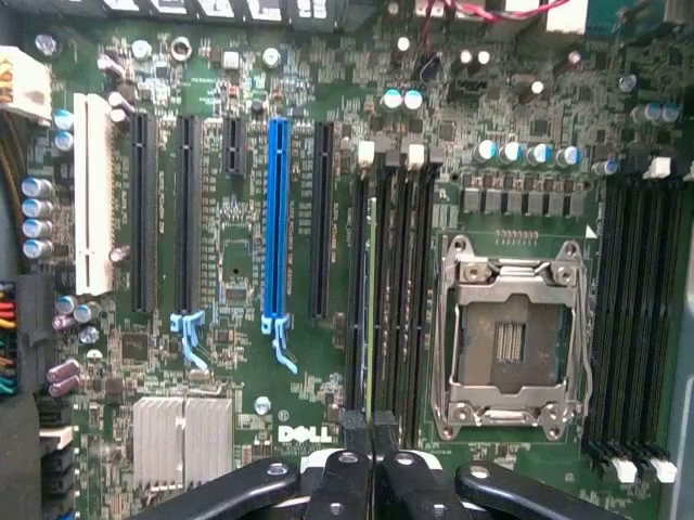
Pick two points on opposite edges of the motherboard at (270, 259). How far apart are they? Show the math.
Real size: about 32.4 cm
Edge pixels: (26, 259), (685, 261)
Apparent size = sqrt((685 - 26)^2 + (261 - 259)^2) = 659 px
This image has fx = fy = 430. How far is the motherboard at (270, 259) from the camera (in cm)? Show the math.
Depth = focal length * real size / apparent size = 430 * 32.4 / 659 = 21.1 cm
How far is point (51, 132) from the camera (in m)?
0.19
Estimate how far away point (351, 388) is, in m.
0.21
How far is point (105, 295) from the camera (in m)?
0.20
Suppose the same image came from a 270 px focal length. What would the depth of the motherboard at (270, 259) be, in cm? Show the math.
Depth = focal length * real size / apparent size = 270 * 32.4 / 659 = 13.3 cm
